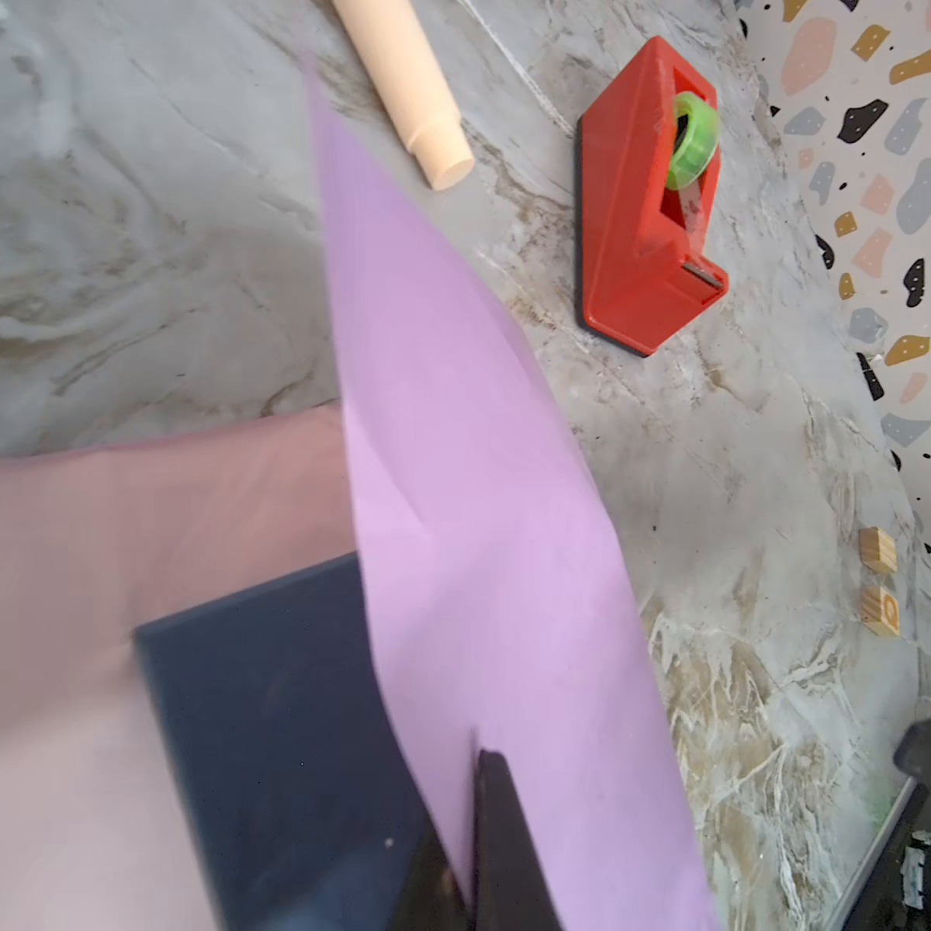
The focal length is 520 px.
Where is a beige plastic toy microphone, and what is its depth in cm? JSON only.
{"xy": [399, 50], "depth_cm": 24.4}
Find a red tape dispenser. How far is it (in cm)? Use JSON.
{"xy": [648, 130], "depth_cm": 29.2}
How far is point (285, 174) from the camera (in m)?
0.23
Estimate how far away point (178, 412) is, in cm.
18.7
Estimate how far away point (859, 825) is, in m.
0.37
